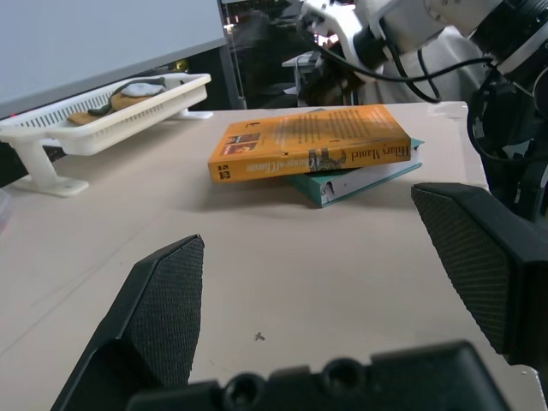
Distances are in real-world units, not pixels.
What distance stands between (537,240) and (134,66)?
952mm

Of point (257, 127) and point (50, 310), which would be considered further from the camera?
point (257, 127)

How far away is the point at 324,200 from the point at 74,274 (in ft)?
0.874

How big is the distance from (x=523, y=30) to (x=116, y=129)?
51.0cm

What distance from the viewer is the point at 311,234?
1.114 ft

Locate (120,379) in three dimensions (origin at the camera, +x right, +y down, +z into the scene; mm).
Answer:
(-29, 33, 64)

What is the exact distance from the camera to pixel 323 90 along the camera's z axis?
1.385ft

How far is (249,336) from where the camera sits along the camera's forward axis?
0.240 meters

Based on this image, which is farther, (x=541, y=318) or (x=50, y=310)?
(x=50, y=310)

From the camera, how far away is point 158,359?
0.069 meters

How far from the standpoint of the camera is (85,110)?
24.40 inches

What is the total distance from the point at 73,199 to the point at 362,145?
0.393m

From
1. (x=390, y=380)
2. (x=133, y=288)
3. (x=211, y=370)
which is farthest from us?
(x=211, y=370)

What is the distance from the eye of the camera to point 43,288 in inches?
12.28

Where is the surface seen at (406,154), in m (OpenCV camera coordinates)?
(0.146, -0.058, 0.370)

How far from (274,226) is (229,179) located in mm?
81

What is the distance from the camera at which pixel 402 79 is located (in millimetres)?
359

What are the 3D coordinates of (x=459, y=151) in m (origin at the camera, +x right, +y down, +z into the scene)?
(0.251, -0.075, 0.454)

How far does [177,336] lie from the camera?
7.9 centimetres

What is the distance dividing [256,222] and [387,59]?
0.741 feet

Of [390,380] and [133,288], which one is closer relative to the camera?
[390,380]

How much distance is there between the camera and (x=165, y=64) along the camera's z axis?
0.932 meters

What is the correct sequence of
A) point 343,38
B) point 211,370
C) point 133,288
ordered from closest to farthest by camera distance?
point 133,288 → point 211,370 → point 343,38
